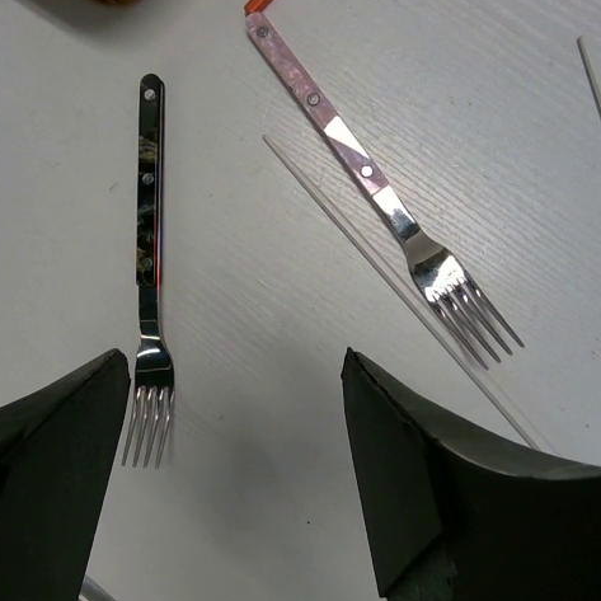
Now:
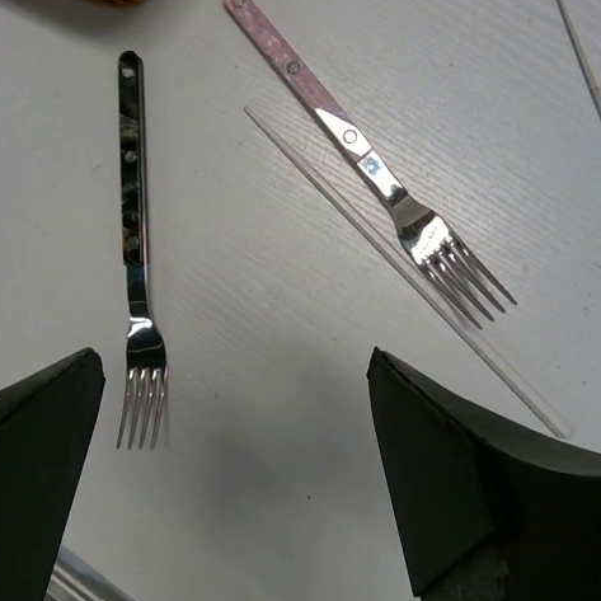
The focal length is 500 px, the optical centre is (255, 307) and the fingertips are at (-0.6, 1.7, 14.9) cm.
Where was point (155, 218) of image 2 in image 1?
[168, 239]
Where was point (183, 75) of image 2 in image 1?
[203, 100]
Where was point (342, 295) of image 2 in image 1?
[351, 326]
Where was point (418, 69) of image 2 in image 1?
[437, 106]
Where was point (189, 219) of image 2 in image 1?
[203, 242]
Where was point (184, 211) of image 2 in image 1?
[199, 234]
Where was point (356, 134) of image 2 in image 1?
[373, 168]
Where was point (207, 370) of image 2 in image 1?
[214, 392]
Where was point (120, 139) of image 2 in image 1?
[138, 160]
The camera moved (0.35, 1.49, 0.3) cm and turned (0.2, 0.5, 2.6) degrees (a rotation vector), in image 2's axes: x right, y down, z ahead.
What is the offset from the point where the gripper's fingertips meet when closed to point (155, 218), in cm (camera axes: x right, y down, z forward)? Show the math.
Match in image 1: (168, 239)
Lens distortion: small
Corrected for the turn = (168, 239) rotated by (-0.2, -0.5, -2.6) degrees = (161, 245)
Shift in y = 245 - 218 = 27 px
Pixels from centre = 245 - 307 = -62 px
Depth = (focal length * move down - pixels from centre * move ahead) / shift = (500 * 1.49 - (-62) * 0.3) / 27 = (745 - (-18.6)) / 27 = 763.6 / 27 = 28.3 cm
Right of the camera = (x - centre x) * depth / focal length = (155 - 255) * 28.3 / 500 = -5.7 cm
Down from the camera = (y - centre y) * depth / focal length = (218 - 307) * 28.3 / 500 = -5.0 cm
Offset = (right, down, depth) - fingertips = (-5.7, -5.0, 28.3) - (-0.6, 1.7, 14.9) = (-5.1, -6.7, 13.4) cm
Would the fingertips close on that exact spot? no
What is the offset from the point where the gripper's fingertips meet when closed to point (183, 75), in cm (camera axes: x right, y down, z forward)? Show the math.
Match in image 1: (203, 100)
Lens distortion: small
Corrected for the turn = (203, 100) rotated by (-0.2, -0.5, -2.6) degrees = (189, 104)
Shift in y = 104 - 75 = 29 px
Pixels from centre = 104 - 307 = -203 px
Depth = (focal length * move down - pixels from centre * move ahead) / shift = (500 * 1.49 - (-203) * 0.3) / 29 = (745 - (-60.9)) / 29 = 805.9 / 29 = 27.8 cm
Right of the camera = (x - centre x) * depth / focal length = (183 - 255) * 27.8 / 500 = -4.0 cm
Down from the camera = (y - centre y) * depth / focal length = (75 - 307) * 27.8 / 500 = -12.9 cm
Offset = (right, down, depth) - fingertips = (-4.0, -12.9, 27.8) - (-0.6, 1.7, 14.9) = (-3.4, -14.6, 12.9) cm
Would the fingertips close on that exact spot? no
